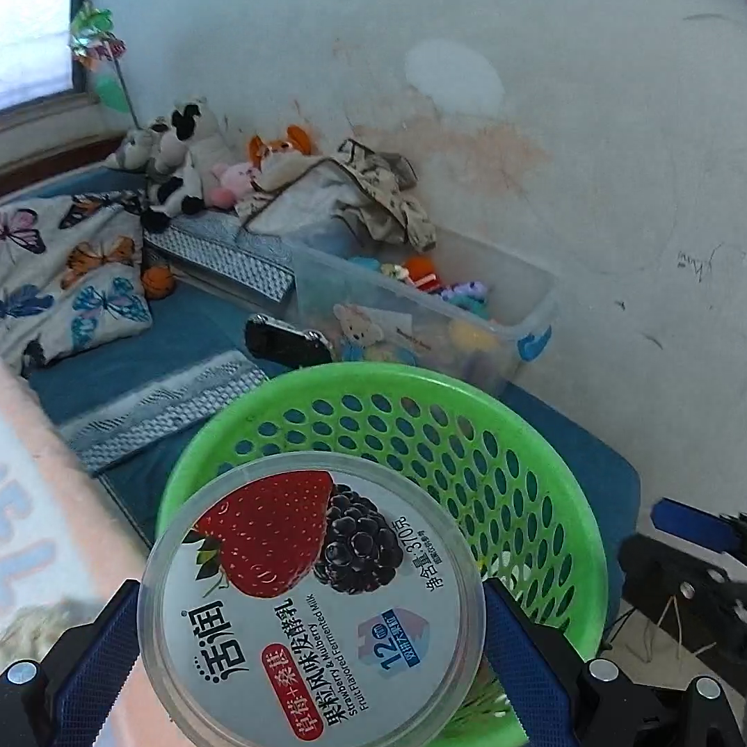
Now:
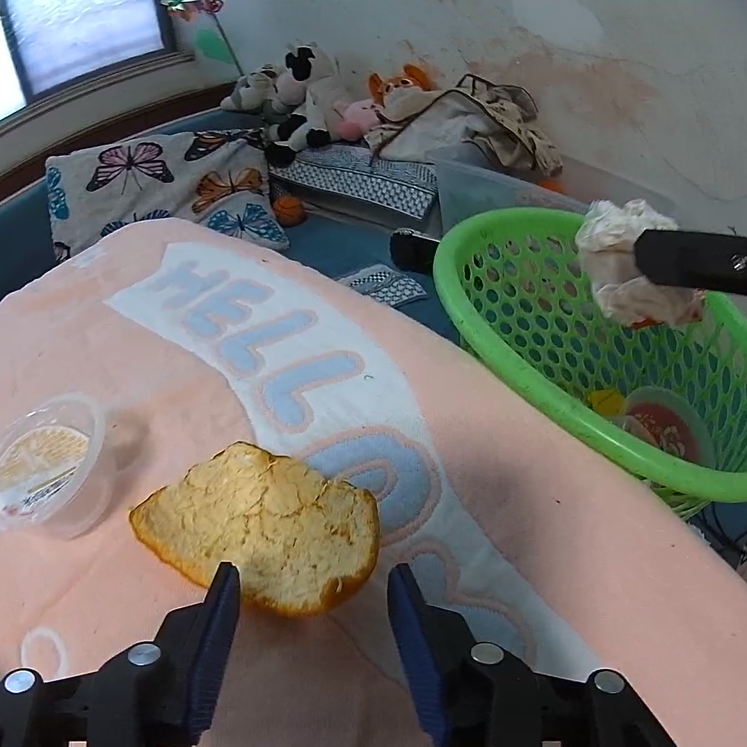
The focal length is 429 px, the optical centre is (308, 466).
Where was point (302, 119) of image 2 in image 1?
[179, 183]
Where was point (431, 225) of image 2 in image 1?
[290, 308]
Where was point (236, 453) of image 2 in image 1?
out of view
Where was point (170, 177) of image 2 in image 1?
[42, 248]
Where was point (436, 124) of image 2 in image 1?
[308, 194]
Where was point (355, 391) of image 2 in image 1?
hidden
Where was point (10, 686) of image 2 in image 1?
on the gripper
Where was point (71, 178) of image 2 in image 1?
out of view
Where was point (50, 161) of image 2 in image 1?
out of view
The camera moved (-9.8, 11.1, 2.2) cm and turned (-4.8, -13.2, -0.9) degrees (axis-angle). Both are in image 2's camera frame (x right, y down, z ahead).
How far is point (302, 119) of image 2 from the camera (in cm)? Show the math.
Same point in image 1: (179, 183)
Lens distortion: too large to triangulate
Depth by eye ≈ 87.1 cm
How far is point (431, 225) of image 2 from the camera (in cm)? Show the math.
Same point in image 1: (290, 308)
Lens distortion: too large to triangulate
Depth by eye ≈ 74.9 cm
